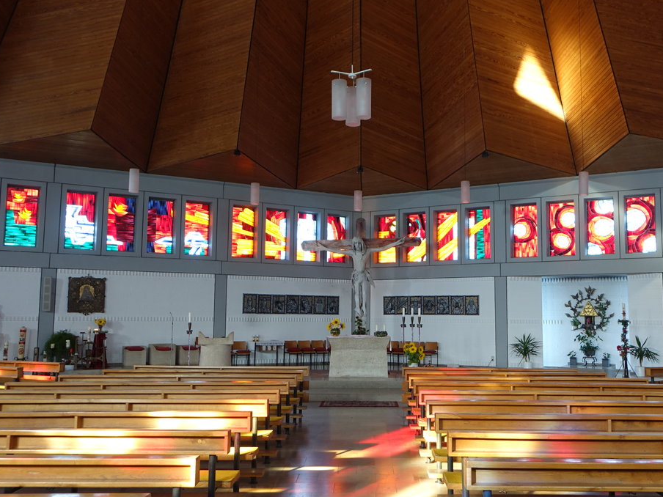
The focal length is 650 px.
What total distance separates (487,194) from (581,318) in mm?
4080

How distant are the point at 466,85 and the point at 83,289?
33.0ft

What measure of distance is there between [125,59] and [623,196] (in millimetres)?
11682

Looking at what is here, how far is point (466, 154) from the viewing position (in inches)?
579

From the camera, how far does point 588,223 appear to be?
15850 mm

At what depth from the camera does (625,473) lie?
9.40 feet

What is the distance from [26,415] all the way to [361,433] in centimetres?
432

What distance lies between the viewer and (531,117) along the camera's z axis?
14.3 meters

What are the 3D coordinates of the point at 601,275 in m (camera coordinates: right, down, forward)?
(6.88, 0.70, 16.06)

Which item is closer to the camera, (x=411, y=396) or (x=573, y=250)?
(x=411, y=396)

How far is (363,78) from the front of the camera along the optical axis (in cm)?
821

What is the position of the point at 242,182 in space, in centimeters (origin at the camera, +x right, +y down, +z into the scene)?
(-237, -178, 1744)

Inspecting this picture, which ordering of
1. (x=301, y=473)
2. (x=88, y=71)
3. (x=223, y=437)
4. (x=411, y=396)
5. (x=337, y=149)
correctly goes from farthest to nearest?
(x=337, y=149), (x=88, y=71), (x=411, y=396), (x=301, y=473), (x=223, y=437)

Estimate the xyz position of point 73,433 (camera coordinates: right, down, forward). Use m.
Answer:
(-1.46, 1.05, 3.77)

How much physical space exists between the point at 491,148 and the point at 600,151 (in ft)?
7.62

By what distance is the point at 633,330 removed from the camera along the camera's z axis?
49.9 ft

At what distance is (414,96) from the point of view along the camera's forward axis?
15.6m

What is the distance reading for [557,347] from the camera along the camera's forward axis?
16.8 m

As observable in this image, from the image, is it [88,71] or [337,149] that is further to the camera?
[337,149]

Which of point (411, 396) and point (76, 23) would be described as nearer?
point (411, 396)

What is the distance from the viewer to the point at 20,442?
151 inches

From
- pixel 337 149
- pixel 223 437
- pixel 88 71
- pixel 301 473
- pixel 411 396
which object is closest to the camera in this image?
pixel 223 437

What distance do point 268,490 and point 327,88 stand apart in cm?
1154
